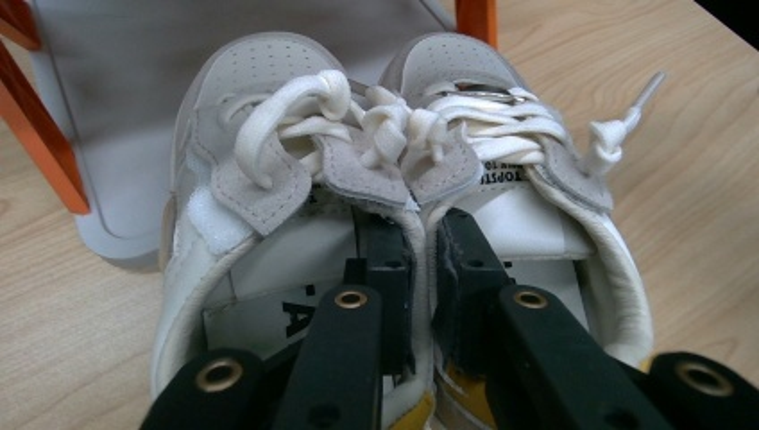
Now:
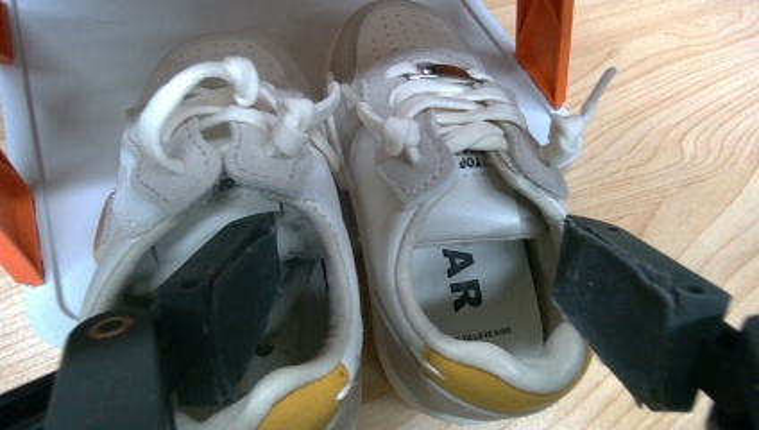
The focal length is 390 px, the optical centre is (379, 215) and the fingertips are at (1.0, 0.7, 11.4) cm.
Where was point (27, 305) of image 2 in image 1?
[79, 230]
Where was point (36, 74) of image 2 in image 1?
[62, 59]
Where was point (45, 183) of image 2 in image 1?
[80, 141]
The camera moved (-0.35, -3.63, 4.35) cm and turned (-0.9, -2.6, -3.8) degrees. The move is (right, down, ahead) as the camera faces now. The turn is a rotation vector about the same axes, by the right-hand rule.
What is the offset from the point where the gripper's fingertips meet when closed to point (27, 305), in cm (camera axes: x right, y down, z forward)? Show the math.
In image 1: (79, 230)
Lens distortion: small
With the camera's turn undone = (79, 230) rotated by (0.9, 2.6, 3.8) degrees = (106, 205)
Disparity in y = 205 − 305 = -100 px
Pixels from centre = 205 − 215 = -10 px
Depth = (focal length × move down − pixels from centre × move ahead) / disparity = (390 × (-3.63) − (-10) × 4.35) / (-100) = (-1415.7 − (-43.5)) / (-100) = -1372.2 / (-100) = 13.7 cm
Right of the camera = (x − centre x) × depth / focal length = (27 − 379) × 13.7 / 390 = -12.4 cm
Down from the camera = (y − centre y) × depth / focal length = (305 − 215) × 13.7 / 390 = 3.2 cm
Offset = (right, down, depth) − fingertips = (-12.4, 3.2, 13.7) − (1.0, 0.7, 11.4) = (-13.4, 2.5, 2.3) cm
Between the fingers? no
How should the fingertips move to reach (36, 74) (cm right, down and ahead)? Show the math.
In image 1: (62, 59)
Lens distortion: small
With the camera's turn undone = (62, 59) rotated by (0.9, 2.6, 3.8) degrees = (99, 38)
Disparity in x = 99 − 36 = 63 px
Pixels from centre = 99 − 379 = -280 px
Depth = (focal length × move right − pixels from centre × move ahead) / disparity = (390 × (-0.35) − (-280) × 4.35) / 63 = (-136.5 − (-1218)) / 63 = 1081.5 / 63 = 17.2 cm
Right of the camera ≈ -15.3 cm
Down from the camera ≈ -6.2 cm
Offset = (right, down, depth) − fingertips = (-15.3, -6.2, 17.2) − (1.0, 0.7, 11.4) = (-16.3, -6.9, 5.8) cm
Between the fingers? no
